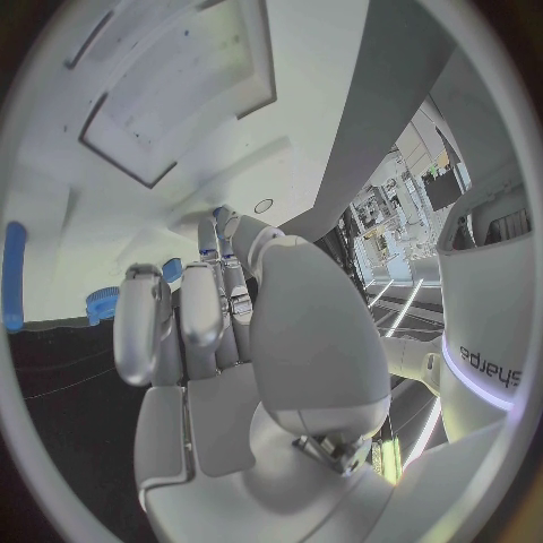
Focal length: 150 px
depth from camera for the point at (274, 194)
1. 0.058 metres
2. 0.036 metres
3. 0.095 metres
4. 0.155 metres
4

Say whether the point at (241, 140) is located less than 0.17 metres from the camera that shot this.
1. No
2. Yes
2

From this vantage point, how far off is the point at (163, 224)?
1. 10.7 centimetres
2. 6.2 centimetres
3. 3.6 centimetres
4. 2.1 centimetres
1

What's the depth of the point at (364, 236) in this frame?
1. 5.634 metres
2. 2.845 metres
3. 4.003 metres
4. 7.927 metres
2

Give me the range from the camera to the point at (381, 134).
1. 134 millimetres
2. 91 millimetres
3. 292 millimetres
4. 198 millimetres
1

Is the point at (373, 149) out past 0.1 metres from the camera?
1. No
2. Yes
2

